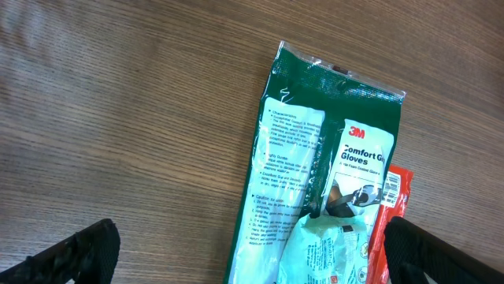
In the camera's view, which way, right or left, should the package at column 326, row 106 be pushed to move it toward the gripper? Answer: left
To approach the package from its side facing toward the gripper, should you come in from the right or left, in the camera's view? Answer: left
